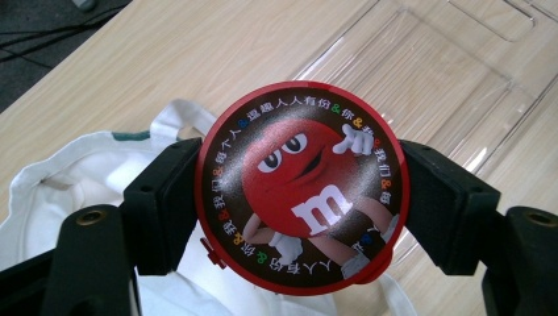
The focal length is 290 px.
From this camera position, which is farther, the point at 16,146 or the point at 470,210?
the point at 16,146

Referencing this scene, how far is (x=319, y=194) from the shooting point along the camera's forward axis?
8.7 centimetres

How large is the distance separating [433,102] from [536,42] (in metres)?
0.14

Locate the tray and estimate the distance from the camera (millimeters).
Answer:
(453, 73), 317 millimeters

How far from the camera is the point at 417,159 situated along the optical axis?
0.09m

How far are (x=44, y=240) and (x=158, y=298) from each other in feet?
0.38

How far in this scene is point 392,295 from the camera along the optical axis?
0.26 metres

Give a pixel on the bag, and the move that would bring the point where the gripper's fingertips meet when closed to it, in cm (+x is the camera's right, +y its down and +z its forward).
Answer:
(78,178), offset (-21.2, 1.8, 17.4)

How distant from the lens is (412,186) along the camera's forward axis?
0.09 m

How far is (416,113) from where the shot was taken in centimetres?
31.0

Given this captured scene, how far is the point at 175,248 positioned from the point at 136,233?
1.1 cm

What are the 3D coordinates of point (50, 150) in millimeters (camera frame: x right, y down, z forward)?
(-266, -9, 330)

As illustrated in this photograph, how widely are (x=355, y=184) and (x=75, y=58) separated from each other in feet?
1.33

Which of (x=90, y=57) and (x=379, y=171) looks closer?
(x=379, y=171)

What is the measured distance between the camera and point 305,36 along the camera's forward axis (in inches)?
13.34

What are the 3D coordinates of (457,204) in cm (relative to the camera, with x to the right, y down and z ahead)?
(4.5, 1.2, 7.2)

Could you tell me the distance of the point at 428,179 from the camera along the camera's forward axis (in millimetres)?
83

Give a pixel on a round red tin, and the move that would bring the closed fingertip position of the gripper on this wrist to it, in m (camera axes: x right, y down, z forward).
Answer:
(303, 188), offset (-0.003, 0.007, -0.025)

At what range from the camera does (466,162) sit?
29.6 centimetres

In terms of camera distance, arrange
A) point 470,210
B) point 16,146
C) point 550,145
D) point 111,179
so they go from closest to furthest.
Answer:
1. point 470,210
2. point 111,179
3. point 550,145
4. point 16,146
